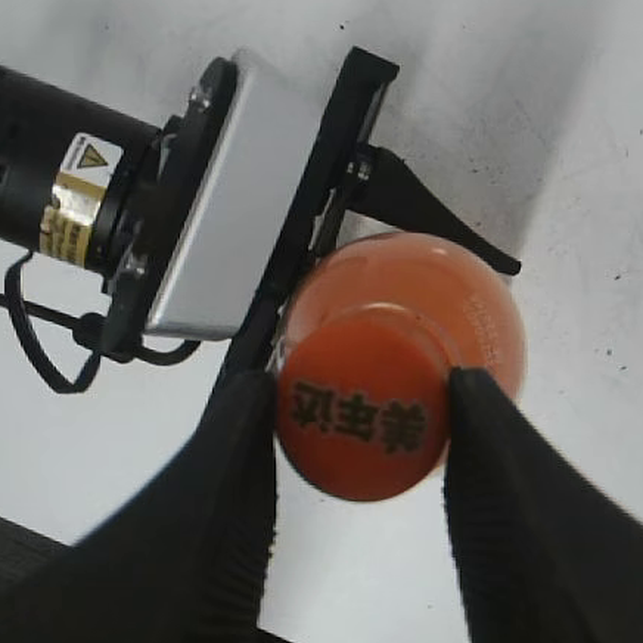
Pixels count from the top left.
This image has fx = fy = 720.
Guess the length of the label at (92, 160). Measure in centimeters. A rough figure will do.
approximately 4 centimeters

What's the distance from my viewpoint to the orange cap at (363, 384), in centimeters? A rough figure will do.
approximately 11 centimeters

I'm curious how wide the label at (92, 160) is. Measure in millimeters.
approximately 14 millimeters

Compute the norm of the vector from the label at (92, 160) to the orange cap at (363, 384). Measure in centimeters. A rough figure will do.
approximately 15 centimeters

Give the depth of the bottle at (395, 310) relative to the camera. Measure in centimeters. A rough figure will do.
approximately 13 centimeters

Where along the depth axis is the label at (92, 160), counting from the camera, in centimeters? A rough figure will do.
approximately 22 centimeters

